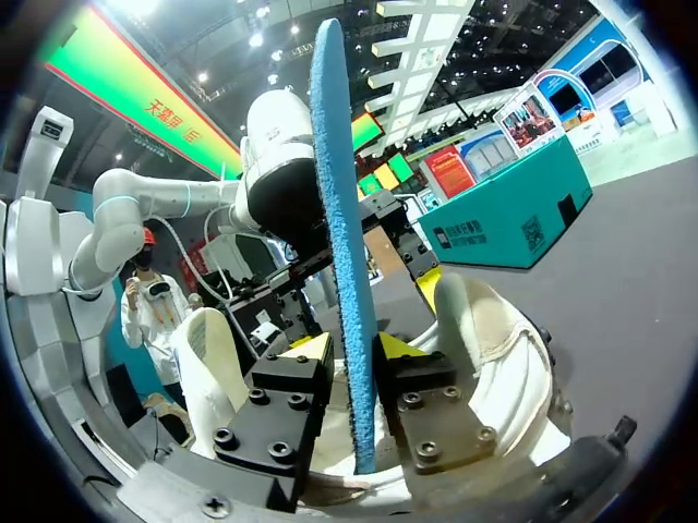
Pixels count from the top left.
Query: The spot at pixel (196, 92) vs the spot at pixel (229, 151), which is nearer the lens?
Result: The spot at pixel (196, 92)
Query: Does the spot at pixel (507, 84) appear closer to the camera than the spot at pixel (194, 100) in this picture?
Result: No
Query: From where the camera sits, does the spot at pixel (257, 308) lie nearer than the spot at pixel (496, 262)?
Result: No
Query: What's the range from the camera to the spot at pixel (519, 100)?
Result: 14.2 feet
